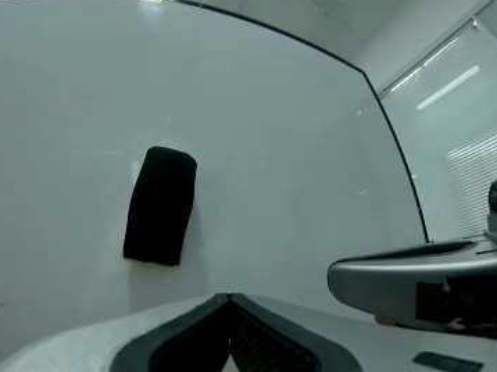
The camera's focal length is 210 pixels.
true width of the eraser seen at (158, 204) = 5.9 centimeters
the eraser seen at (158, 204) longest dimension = 11.3 centimeters
